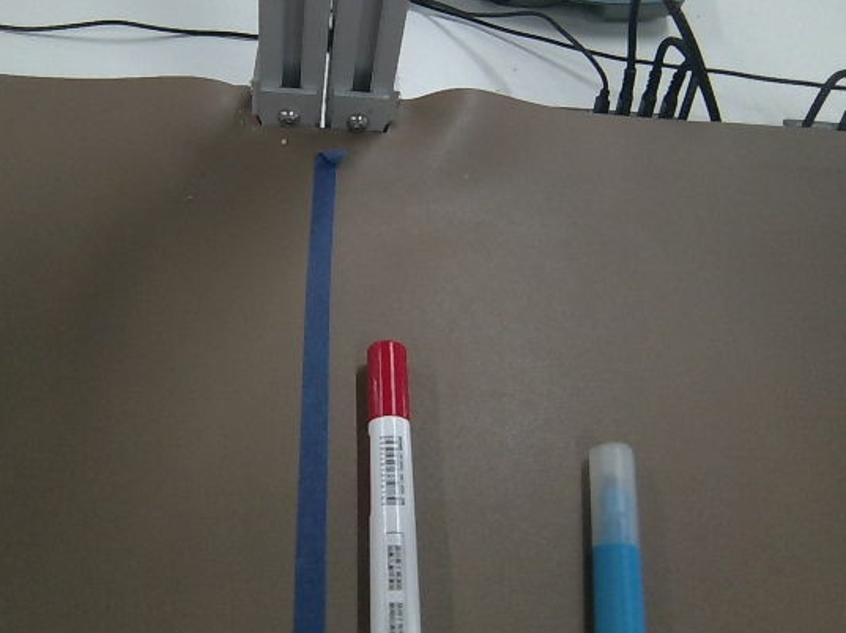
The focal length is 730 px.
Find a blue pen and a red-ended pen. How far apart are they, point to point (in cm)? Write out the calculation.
Blue pen: pixel (619, 616), depth ≈ 22.9 cm
Red-ended pen: pixel (393, 493), depth ≈ 24.4 cm
Gap across the image ≈ 7.8 cm
Depth gap = 24.4 - 22.9 = 1.5 cm
Distance = sqrt(gap across the image^2 + depth gap^2) = sqrt(7.8^2 + 1.5^2) = 7.9 cm
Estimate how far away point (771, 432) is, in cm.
28.2
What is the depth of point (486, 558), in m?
0.245
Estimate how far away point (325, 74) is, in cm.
33.1
